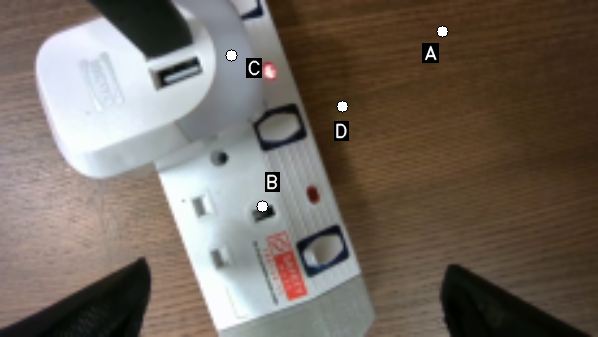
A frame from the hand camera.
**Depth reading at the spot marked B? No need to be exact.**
approx. 5 inches

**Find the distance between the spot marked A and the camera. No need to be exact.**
approx. 6 inches

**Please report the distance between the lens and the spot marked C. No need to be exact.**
approx. 3 inches

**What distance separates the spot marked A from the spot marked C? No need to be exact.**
approx. 4 inches

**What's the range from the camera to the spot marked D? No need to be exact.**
approx. 6 inches

